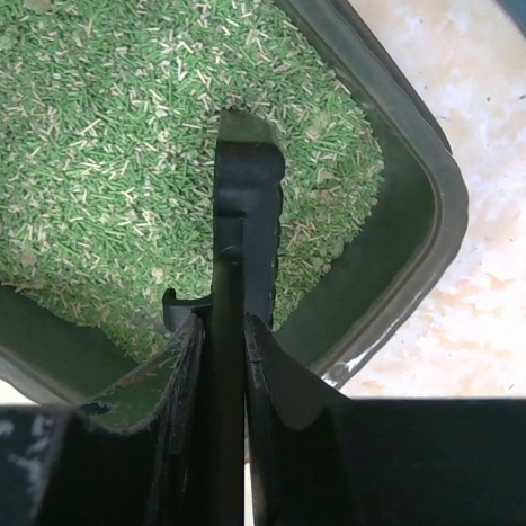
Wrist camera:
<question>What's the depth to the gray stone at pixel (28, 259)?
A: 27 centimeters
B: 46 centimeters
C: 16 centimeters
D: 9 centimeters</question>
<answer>A</answer>
